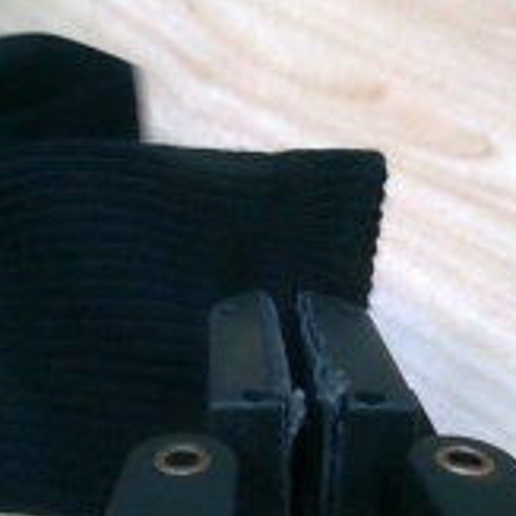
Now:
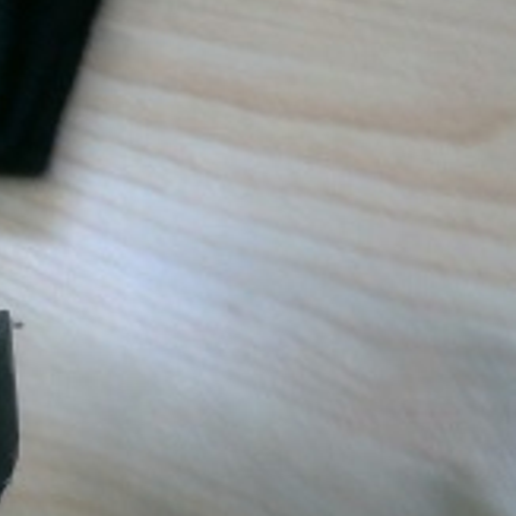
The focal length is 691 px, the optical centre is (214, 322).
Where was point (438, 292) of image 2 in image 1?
out of view
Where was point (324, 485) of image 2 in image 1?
out of view
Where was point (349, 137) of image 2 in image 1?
out of view
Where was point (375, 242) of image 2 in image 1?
out of view
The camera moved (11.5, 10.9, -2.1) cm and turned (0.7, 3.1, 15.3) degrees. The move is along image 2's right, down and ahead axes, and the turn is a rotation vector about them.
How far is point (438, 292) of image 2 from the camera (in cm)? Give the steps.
Same point in image 1: out of view, so can't triangulate
Estimated depth ≈ 13.6 cm
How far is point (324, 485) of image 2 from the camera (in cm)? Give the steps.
Same point in image 1: out of view, so can't triangulate
Estimated depth ≈ 12.1 cm
